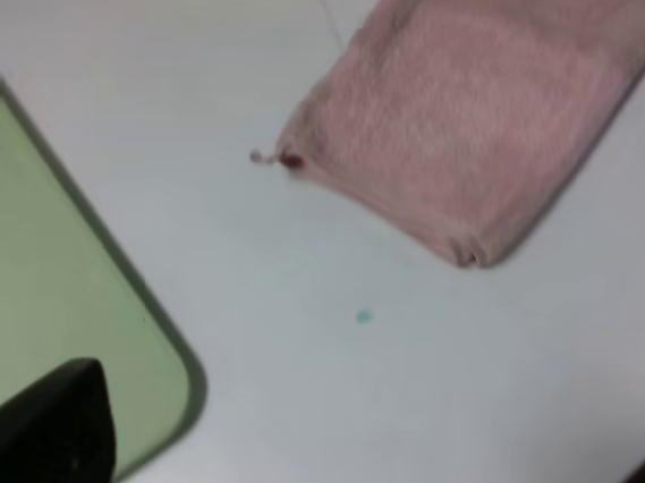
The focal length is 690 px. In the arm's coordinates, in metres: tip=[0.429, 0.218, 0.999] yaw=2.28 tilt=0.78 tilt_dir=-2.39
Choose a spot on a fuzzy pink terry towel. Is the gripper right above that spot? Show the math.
Fuzzy pink terry towel: at (490, 66)
Spot straight below the gripper: (394, 469)
Error right in the picture ≈ 0.064 m
Error up in the picture ≈ 0.233 m
Picture right, in the arm's axes = (cos(yaw), sin(yaw)) = (cos(2.28), sin(2.28)) = (-0.651, 0.759)
Picture up, in the arm's axes = (-sin(yaw), cos(yaw)) = (-0.759, -0.651)
Move = error right × picture right + error up × picture up = 0.064 × (-0.651, 0.759) + 0.233 × (-0.759, -0.651) = (-0.219, -0.103) m
Target = tip + move = (0.429, 0.218) + (-0.219, -0.103) = (0.210, 0.115) m
Length of the move = √((-0.219)² + (-0.103)²) = 0.242 m
Lined up (within 0.02 m)? 0.242 ≥ 0.02, so no
